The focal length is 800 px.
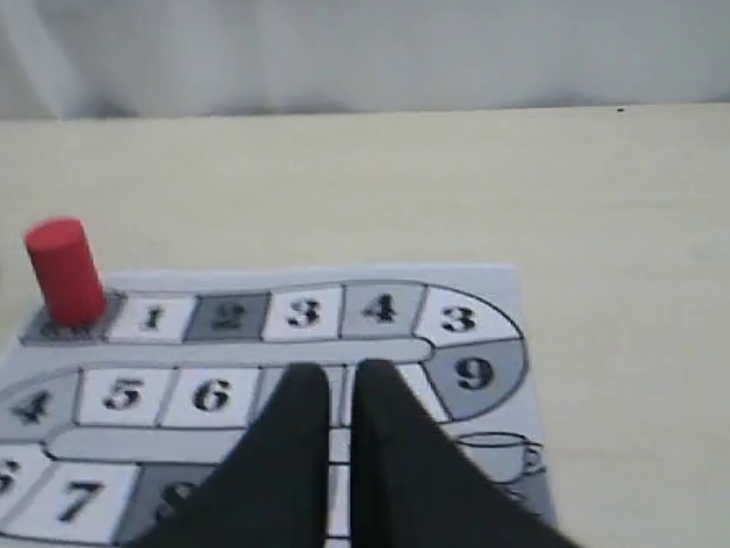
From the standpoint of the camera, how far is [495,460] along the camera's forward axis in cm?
37.6

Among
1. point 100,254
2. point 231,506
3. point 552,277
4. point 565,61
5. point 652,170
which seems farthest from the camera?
point 565,61

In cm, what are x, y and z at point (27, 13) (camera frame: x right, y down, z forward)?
(-29.9, -23.0, 69.1)

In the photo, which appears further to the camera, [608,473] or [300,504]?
[608,473]

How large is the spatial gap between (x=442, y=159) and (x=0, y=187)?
1.170 ft

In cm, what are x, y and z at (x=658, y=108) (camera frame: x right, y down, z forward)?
(24.4, -13.9, 68.9)

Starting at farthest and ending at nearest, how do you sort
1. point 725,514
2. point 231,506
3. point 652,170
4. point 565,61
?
point 565,61 > point 652,170 > point 725,514 > point 231,506

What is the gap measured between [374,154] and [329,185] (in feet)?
0.192

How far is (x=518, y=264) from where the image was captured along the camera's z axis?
505 mm

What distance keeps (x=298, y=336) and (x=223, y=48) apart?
0.346 meters

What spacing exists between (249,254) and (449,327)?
0.498ft

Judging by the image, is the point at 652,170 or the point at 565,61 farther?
the point at 565,61

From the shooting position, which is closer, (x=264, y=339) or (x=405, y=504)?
(x=405, y=504)

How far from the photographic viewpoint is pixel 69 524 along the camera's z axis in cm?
36.0

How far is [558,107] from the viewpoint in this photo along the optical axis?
705mm

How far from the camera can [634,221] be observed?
21.23 inches

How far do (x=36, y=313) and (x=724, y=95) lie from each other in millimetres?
566

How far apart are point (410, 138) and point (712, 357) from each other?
0.318 metres

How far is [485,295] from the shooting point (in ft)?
1.578

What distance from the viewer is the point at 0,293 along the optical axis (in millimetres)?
513

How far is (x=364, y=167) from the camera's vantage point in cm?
62.7

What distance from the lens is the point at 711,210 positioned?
0.546 metres

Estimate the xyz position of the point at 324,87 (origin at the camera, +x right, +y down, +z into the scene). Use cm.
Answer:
(-3.6, -16.7, 71.1)
